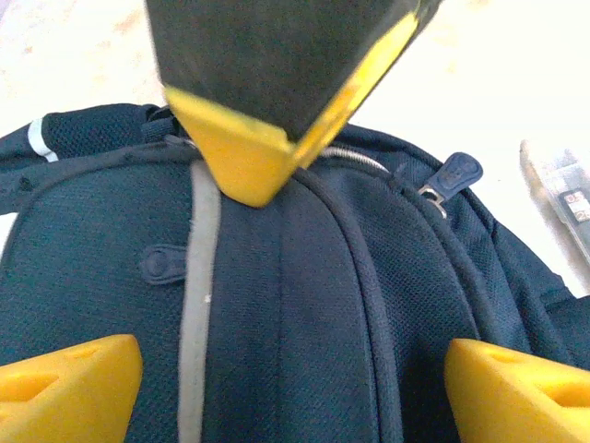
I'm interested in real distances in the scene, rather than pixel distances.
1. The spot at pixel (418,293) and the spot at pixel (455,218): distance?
Best guess: 0.041 m.
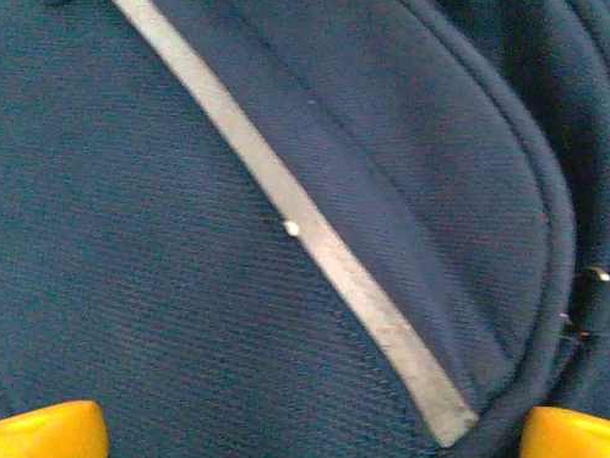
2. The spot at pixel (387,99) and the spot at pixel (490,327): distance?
Best guess: 0.055 m.
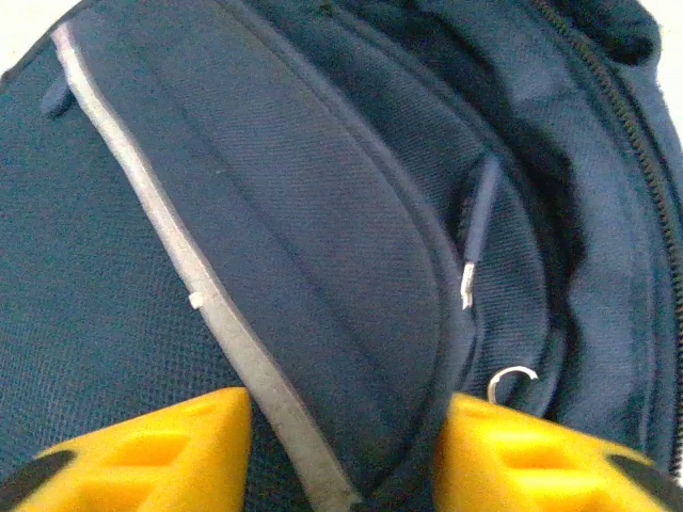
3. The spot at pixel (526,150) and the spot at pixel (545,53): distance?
Best guess: 0.023 m.
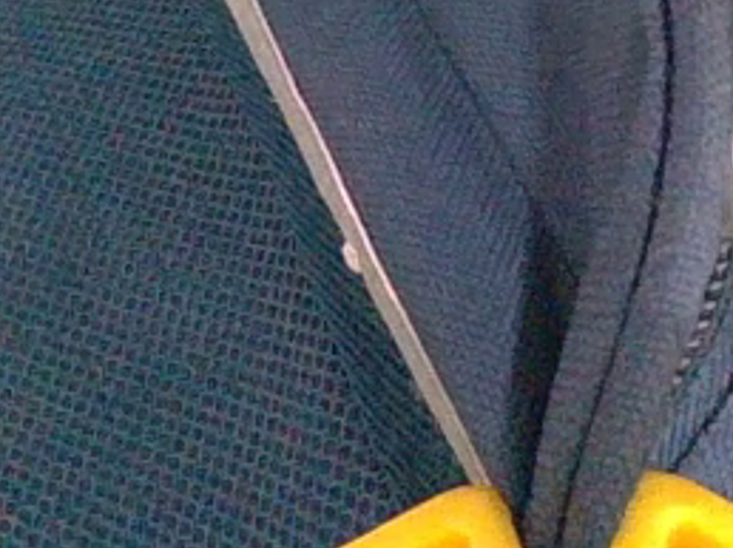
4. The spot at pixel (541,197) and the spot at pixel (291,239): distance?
Best guess: 0.040 m.
